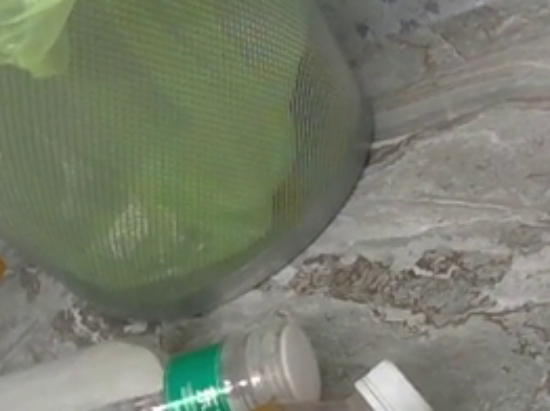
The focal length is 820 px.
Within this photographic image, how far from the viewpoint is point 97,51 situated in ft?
1.115

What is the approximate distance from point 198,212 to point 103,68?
0.299 ft

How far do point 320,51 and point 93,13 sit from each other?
0.476 feet

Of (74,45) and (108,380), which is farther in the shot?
(108,380)

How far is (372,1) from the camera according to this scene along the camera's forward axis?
563 mm

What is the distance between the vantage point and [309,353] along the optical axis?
0.368m

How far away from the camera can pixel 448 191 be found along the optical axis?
1.379 ft

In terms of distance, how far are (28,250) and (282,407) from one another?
0.624ft

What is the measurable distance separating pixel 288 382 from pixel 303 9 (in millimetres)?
197

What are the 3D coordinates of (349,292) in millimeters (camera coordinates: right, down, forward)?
(38, 44, 410)

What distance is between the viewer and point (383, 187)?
450 mm

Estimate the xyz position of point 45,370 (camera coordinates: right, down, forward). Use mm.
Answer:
(-100, 73, 386)

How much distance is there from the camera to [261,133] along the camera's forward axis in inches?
15.91

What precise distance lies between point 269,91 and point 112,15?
0.093m

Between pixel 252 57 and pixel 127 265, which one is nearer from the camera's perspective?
pixel 252 57

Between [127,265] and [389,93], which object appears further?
[389,93]

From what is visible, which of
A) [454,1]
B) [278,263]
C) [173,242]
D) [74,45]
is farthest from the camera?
[454,1]

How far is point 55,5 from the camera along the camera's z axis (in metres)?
0.294

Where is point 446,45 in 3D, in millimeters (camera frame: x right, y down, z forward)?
(109, -102, 512)

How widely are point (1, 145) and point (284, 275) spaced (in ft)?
0.509

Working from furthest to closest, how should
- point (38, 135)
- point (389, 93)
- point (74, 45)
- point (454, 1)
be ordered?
point (454, 1)
point (389, 93)
point (38, 135)
point (74, 45)

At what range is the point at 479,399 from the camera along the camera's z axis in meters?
0.329

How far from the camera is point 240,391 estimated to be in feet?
1.130
